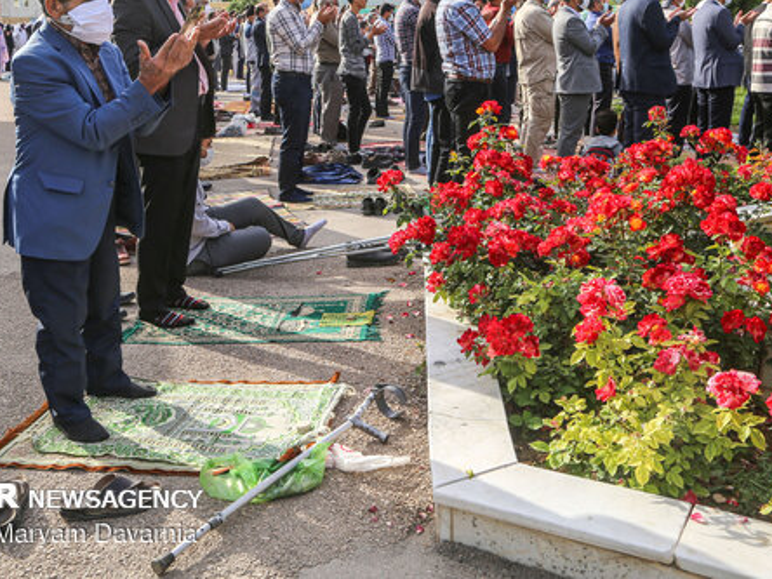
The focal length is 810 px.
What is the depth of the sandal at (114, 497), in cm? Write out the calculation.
Endpoints: (60, 509), (153, 497)
Physical size ≈ 33.3 cm
Size in the image = √((153 − 60)² + (509 − 497)²) = 94 px
Depth = focal length × physical size / size in the image = 810 × 33.3 / 94 = 286.9 cm
